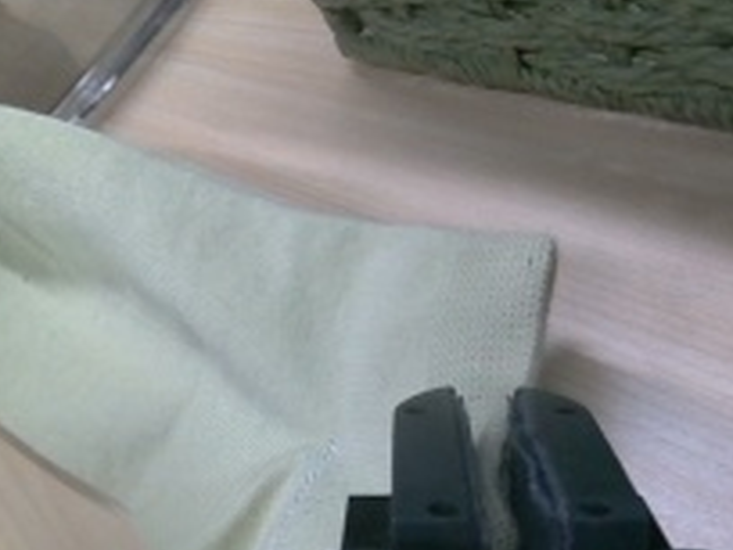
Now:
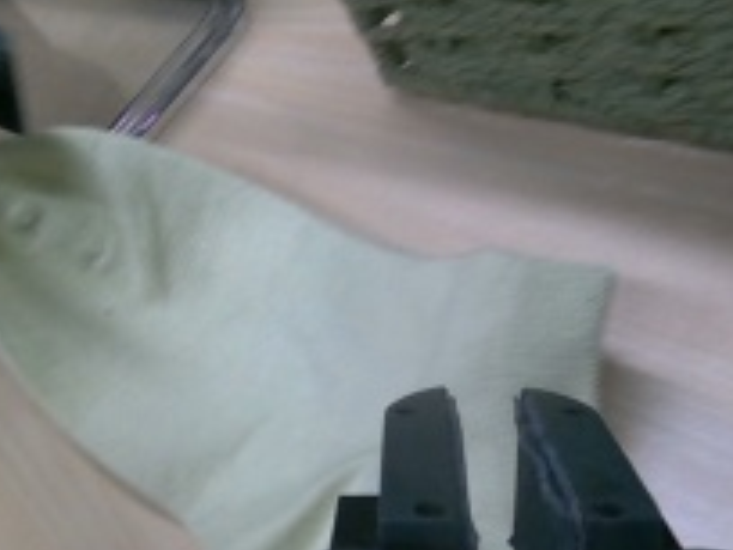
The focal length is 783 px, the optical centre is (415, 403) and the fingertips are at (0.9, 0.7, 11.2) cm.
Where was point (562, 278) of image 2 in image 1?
[499, 248]
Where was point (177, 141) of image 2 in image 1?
[130, 115]
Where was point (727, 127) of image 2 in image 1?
[698, 99]
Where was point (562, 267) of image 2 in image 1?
[500, 238]
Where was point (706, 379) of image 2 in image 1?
[673, 371]
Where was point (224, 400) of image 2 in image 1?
[163, 391]
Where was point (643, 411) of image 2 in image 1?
[603, 406]
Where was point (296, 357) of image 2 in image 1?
[234, 344]
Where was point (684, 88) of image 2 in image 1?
[653, 56]
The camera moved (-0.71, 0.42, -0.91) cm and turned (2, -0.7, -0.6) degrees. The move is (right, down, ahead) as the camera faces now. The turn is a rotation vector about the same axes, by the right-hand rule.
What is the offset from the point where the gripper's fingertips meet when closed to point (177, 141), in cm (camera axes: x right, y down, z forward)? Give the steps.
Same point in image 1: (130, 115)
Lens distortion: small
With the camera's turn undone = (130, 115) rotated by (-2, 0.7, 0.6) degrees = (147, 144)
Shift in x = 147 − 177 = -30 px
Pixels from centre = 147 − 415 = -268 px
Depth = (focal length × move right − pixels from centre × move ahead) / shift = (783 × (-0.71) − (-268) × (-0.91)) / (-30) = (-555.93 − 243.88) / (-30) = -799.81 / (-30) = 26.7 cm
Right of the camera = (x − centre x) × depth / focal length = (177 − 415) × 26.7 / 783 = -8.1 cm
Down from the camera = (y − centre y) × depth / focal length = (141 − 403) × 26.7 / 783 = -8.9 cm
Offset = (right, down, depth) − fingertips = (-8.1, -8.9, 26.7) − (0.9, 0.7, 11.2) = (-9.0, -9.6, 15.5) cm
If I closed now, would that point be between the fingertips? no
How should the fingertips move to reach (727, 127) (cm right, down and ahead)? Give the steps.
Same point in image 1: (698, 99)
Lens distortion: small
With the camera's turn undone = (698, 99) rotated by (-2, 0.7, 0.6) degrees = (708, 132)
Shift in x = 708 − 727 = -19 px
Pixels from centre = 708 − 415 = 293 px
Depth = (focal length × move right − pixels from centre × move ahead) / shift = (783 × (-0.71) − 293 × (-0.91)) / (-19) = (-555.93 − (-266.63)) / (-19) = -289.3 / (-19) = 15.2 cm
Right of the camera = (x − centre x) × depth / focal length = (727 − 415) × 15.2 / 783 = 6.1 cm
Down from the camera = (y − centre y) × depth / focal length = (127 − 403) × 15.2 / 783 = -5.4 cm
Offset = (right, down, depth) − fingertips = (6.1, -5.4, 15.2) − (0.9, 0.7, 11.2) = (5.2, -6.1, 4.0) cm
If I closed now, would that point be between the fingertips? no
